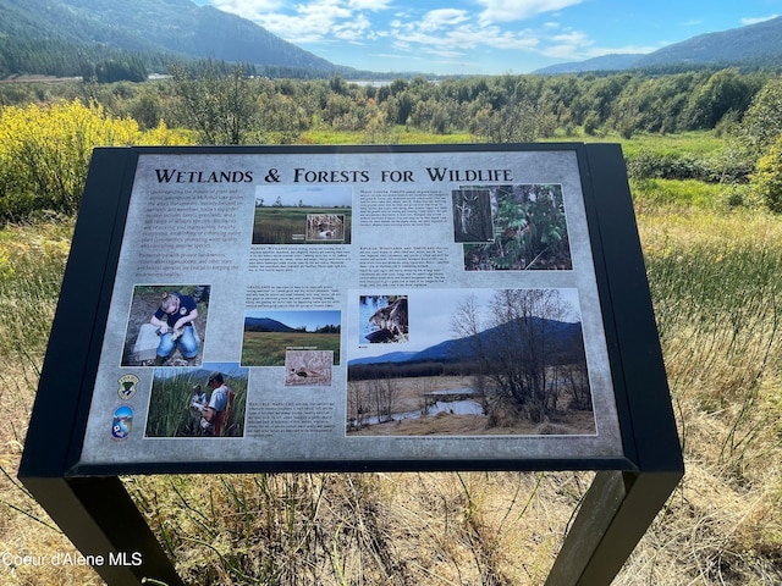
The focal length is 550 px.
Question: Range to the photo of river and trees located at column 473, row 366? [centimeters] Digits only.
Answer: 97.0

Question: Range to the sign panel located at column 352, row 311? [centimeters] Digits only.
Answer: 99.4

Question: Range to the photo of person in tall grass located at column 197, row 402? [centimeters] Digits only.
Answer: 93.7

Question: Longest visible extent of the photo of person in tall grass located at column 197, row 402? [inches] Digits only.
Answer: 6.6

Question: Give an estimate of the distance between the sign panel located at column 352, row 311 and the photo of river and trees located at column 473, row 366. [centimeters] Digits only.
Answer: 23.8

